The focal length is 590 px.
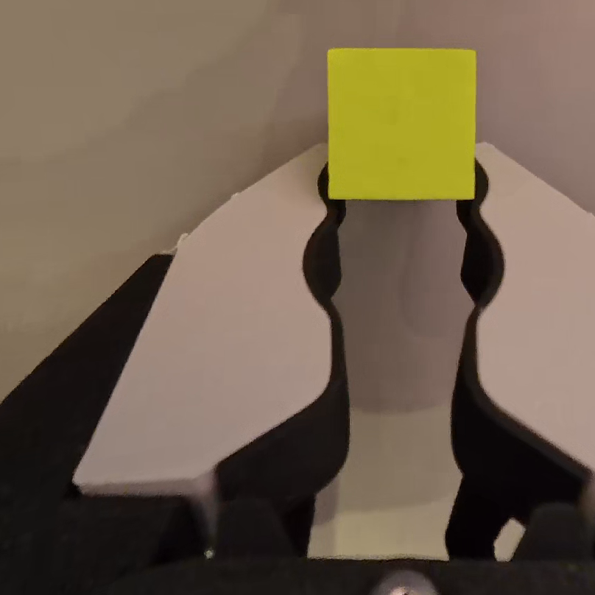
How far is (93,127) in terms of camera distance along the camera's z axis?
0.181 metres

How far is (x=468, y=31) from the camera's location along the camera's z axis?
0.509ft

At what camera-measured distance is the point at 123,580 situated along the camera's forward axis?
0.063 meters

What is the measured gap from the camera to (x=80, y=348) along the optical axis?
0.085 m

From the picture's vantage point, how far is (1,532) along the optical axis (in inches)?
2.70

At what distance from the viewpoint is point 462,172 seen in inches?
3.71
